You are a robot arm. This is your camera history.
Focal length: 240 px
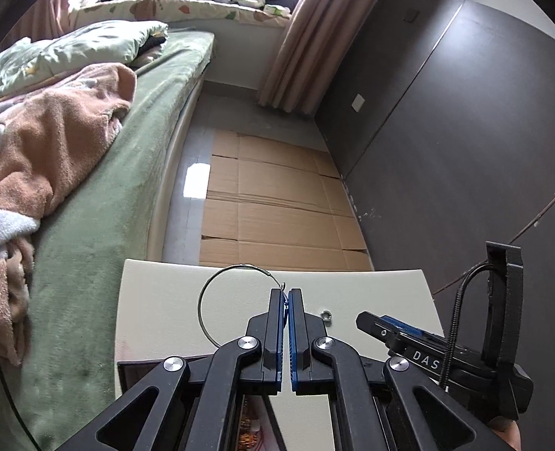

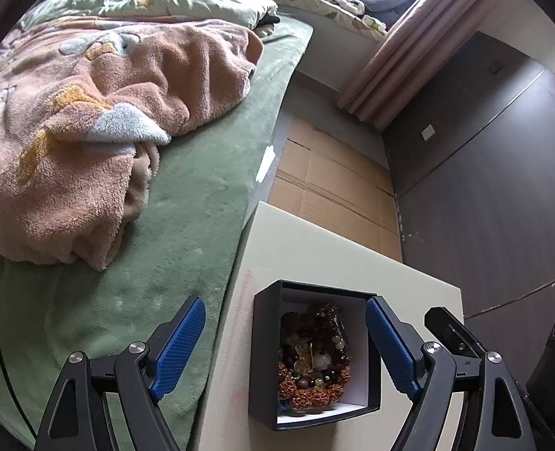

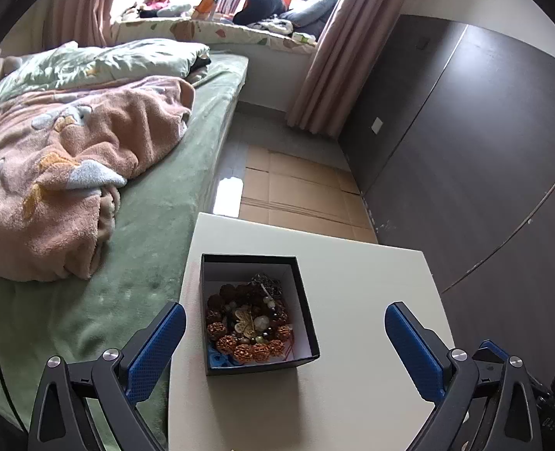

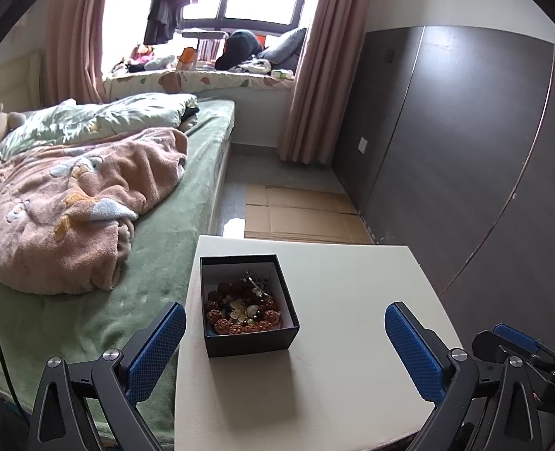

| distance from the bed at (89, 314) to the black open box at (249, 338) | 23.4 cm. |
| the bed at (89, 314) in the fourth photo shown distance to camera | 23.7 cm. |
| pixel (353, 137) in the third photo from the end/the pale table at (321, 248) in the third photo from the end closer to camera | The pale table at (321, 248) in the third photo from the end. |
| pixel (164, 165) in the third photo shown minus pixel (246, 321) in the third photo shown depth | 14.0 cm. |
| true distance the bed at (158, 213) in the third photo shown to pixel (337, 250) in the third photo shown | 27.5 cm. |
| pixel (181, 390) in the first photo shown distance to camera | 5.6 cm. |
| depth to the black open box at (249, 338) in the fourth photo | 22.7 cm. |
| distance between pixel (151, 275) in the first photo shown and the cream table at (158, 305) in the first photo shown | 3.3 cm. |
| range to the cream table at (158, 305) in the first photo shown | 19.9 cm. |
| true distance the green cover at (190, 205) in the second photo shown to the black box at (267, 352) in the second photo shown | 16.0 cm. |
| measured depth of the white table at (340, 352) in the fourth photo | 27.3 cm. |
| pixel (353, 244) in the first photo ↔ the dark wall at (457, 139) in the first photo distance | 59.3 cm. |
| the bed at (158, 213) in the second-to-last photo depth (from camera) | 30.9 cm. |
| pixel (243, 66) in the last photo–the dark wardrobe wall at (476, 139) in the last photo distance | 161.4 cm. |
